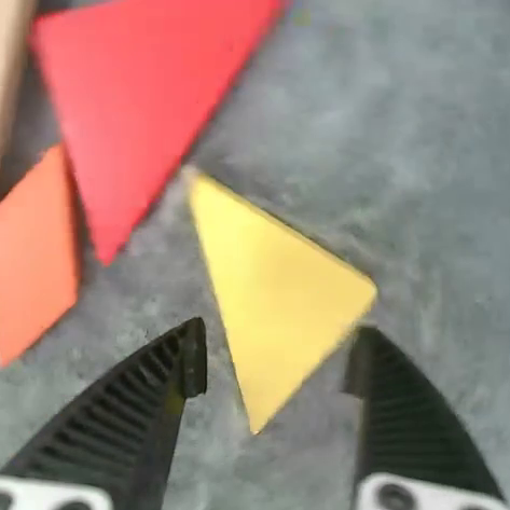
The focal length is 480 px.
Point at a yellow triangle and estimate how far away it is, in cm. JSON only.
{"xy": [289, 297], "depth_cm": 15.3}
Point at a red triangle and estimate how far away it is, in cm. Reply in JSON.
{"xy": [138, 70], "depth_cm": 12.9}
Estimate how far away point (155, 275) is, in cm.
15.7
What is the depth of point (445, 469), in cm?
8.2
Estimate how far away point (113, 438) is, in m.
0.09
